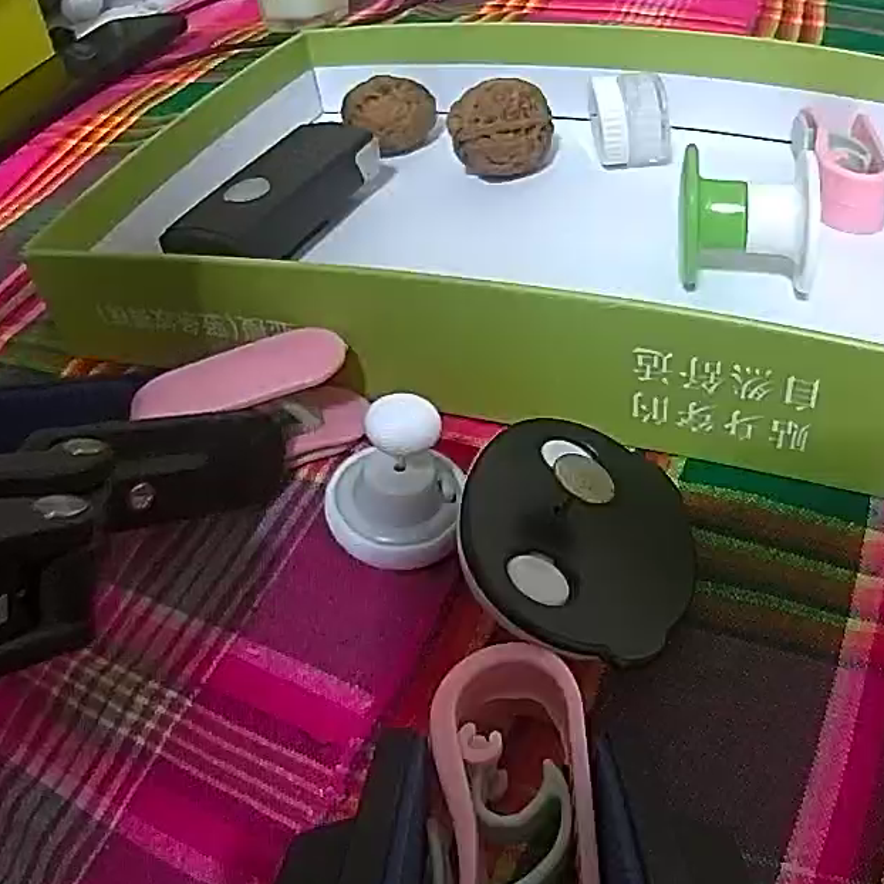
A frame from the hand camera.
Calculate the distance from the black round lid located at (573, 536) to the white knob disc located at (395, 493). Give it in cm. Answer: Approximately 3 cm
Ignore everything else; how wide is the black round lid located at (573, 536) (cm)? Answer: Approximately 4 cm
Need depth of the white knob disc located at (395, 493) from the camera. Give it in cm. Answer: Approximately 14 cm
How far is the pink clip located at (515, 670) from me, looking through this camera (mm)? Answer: Approximately 121 mm
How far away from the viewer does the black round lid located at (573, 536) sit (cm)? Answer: Approximately 14 cm
